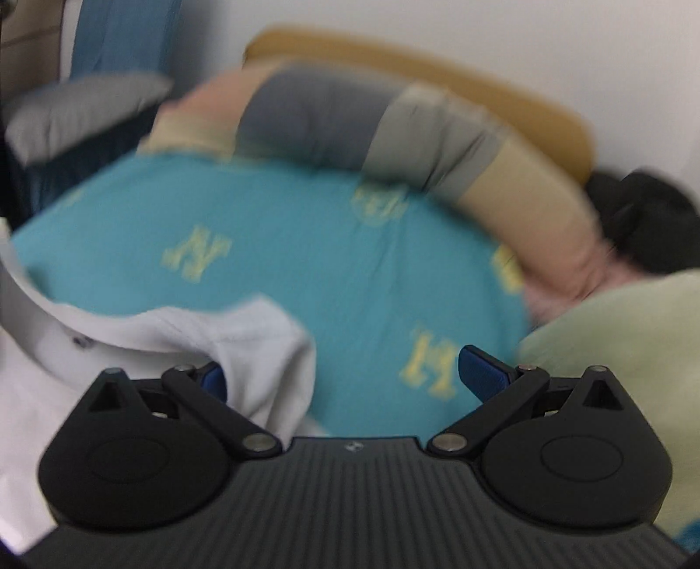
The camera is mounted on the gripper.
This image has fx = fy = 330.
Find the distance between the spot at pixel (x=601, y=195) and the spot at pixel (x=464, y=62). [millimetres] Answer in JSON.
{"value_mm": 391}
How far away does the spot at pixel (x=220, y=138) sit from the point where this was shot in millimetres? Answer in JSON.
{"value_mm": 342}
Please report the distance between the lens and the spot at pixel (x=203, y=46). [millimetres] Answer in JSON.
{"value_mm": 705}
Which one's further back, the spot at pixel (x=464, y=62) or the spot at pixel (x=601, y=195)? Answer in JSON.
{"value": "spot at pixel (x=464, y=62)"}
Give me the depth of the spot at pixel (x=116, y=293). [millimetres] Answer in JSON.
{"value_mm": 180}
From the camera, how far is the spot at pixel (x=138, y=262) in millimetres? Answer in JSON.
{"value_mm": 205}
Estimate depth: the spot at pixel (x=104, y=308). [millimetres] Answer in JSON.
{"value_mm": 168}
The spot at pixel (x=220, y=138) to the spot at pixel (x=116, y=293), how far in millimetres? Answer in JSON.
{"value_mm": 240}
